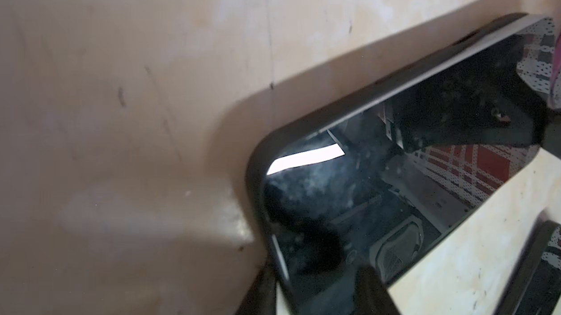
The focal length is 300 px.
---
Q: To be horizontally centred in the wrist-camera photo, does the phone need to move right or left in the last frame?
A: Left.
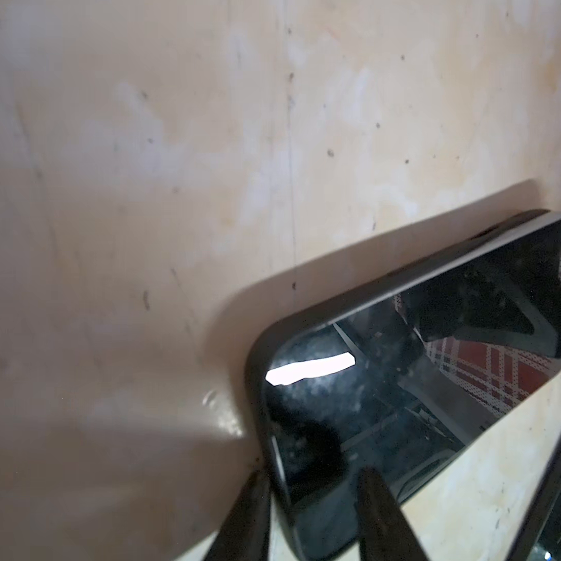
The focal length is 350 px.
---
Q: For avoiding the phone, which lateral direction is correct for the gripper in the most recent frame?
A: Left.
